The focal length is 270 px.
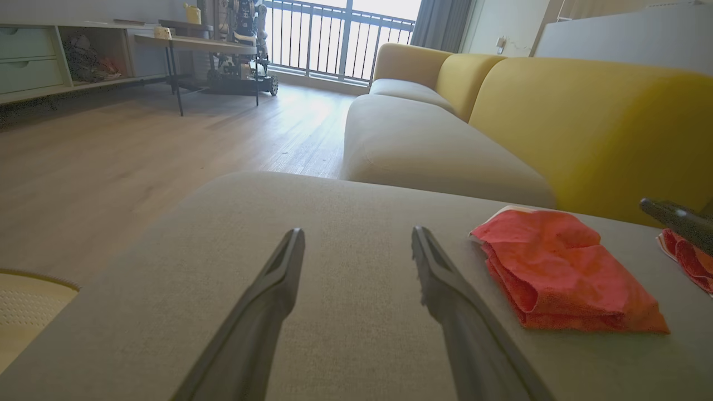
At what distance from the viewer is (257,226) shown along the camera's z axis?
1.102 feet

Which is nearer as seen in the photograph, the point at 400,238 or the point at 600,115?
the point at 400,238

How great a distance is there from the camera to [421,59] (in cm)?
265.0

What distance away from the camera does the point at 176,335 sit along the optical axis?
8.27 inches

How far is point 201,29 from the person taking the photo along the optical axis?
8.164ft

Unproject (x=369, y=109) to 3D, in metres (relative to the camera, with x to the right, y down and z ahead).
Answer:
(0.054, -0.448, 1.185)

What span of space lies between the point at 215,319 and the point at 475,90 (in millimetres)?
1895

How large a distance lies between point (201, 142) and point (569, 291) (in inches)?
69.25

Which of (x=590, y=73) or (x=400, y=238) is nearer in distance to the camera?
(x=400, y=238)

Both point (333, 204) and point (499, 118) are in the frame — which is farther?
point (499, 118)

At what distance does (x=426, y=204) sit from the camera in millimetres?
440

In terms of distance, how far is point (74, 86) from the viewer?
154.4 cm

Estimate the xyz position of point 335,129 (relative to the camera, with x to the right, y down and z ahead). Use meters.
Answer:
(-0.169, -0.654, 2.136)

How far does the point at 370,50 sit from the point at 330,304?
13.545 ft

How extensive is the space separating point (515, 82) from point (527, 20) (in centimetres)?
99.8

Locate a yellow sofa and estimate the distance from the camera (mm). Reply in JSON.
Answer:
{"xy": [585, 122], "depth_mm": 735}

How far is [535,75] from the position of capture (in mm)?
1047

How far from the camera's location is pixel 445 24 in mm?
3251
